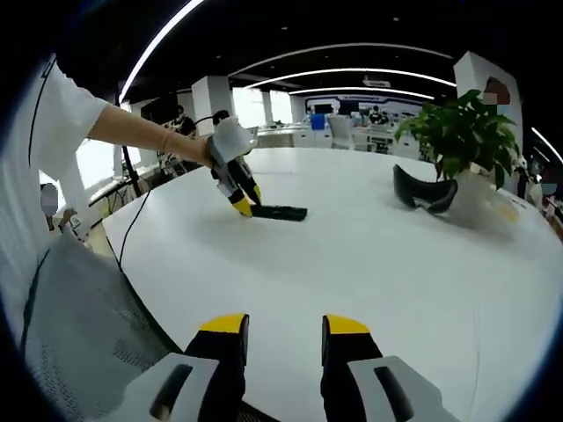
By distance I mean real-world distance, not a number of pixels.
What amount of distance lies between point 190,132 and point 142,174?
0.923 meters

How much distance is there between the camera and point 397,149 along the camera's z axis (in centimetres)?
210.4

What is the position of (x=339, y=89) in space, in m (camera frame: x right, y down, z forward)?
(1.868, -4.412, 4.669)

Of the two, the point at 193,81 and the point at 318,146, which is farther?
the point at 193,81

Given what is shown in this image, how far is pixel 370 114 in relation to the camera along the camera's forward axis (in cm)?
426.9

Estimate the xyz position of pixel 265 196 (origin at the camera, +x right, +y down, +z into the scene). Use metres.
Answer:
(-0.047, -0.072, 0.482)

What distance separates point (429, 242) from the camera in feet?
0.826

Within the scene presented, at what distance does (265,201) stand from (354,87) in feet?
20.725

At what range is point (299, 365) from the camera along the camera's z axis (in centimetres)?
13.6

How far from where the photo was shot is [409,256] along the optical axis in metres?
0.235

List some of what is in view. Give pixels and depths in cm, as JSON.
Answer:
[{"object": "table", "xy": [369, 255], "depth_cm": 25.3}]

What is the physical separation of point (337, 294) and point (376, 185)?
396mm

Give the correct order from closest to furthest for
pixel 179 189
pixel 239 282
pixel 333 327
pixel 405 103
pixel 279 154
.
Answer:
pixel 333 327 → pixel 239 282 → pixel 179 189 → pixel 279 154 → pixel 405 103

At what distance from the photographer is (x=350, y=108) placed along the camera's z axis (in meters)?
4.362

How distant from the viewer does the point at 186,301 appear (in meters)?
0.210

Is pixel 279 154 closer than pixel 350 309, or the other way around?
pixel 350 309

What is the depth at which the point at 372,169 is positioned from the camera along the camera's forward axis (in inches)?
24.94

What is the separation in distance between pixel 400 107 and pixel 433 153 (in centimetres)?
619.8
